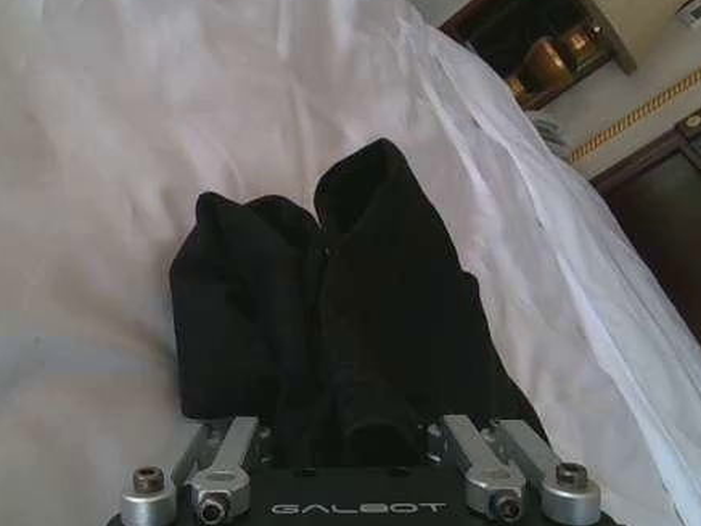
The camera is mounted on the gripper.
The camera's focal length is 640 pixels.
[request] What is the depth value of the spot at (631, 60)?
[reply] 243.7 cm
[request] Length of the straight line joining the spot at (29, 343) and the spot at (258, 13)?
[reply] 35.8 cm
[request] Depth to the spot at (29, 343), please.
[reply] 15.5 cm
[request] I'd like the distance from the camera to the spot at (639, 103).
[reply] 247.9 cm
[request] Distance of the spot at (258, 13) from the lens?
[reply] 45.3 cm
[request] Ranking the spot at (250, 60) and the spot at (586, 242) by distance from the camera, which comes out farther?
[reply] the spot at (586, 242)
[request] At what distance from the camera does the spot at (539, 238) appear?
[reply] 91.7 cm
